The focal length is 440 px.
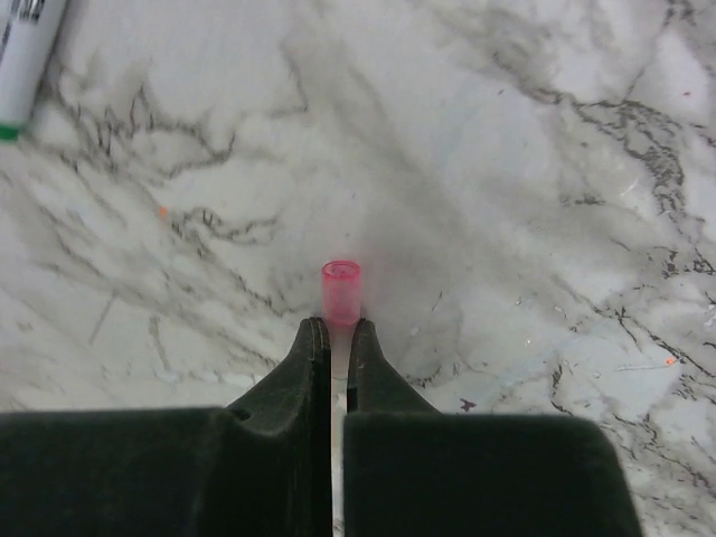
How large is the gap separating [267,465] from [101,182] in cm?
12.5

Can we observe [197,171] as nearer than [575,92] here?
No

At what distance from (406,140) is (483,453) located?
0.337 feet

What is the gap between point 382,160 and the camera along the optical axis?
0.12 metres

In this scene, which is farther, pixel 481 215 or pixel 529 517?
pixel 481 215

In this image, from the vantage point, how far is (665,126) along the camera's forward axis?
0.11 metres

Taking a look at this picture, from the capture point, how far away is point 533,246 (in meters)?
0.13

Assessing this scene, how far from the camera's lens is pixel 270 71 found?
11.7cm

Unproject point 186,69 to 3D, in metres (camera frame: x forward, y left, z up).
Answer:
(0.119, 0.048, 0.055)

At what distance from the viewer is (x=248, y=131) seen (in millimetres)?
125

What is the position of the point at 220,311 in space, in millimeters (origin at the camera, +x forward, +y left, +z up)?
(156, 50, -14)

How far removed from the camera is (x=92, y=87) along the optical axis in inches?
4.88

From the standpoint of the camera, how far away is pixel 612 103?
0.11 meters

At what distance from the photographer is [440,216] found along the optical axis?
131mm

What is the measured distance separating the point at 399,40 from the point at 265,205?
2.37 inches

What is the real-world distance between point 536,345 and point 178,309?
0.13m

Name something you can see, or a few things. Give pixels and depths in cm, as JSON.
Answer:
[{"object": "short pink pen cap", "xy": [341, 292], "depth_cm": 14.1}]
